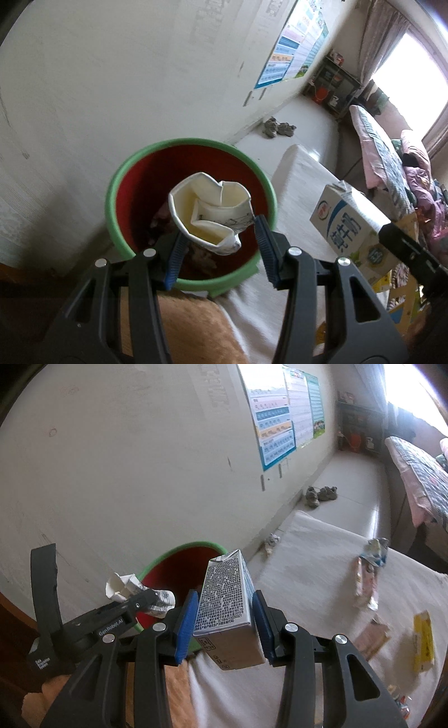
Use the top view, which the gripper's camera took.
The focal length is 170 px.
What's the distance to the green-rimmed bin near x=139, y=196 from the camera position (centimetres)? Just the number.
29.1

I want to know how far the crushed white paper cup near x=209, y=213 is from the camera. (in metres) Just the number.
0.089

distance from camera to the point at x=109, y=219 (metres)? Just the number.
0.167

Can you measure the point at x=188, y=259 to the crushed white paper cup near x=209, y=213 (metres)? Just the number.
0.306

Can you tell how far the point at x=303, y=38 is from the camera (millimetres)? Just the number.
664

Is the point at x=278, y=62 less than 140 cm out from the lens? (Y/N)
Y.

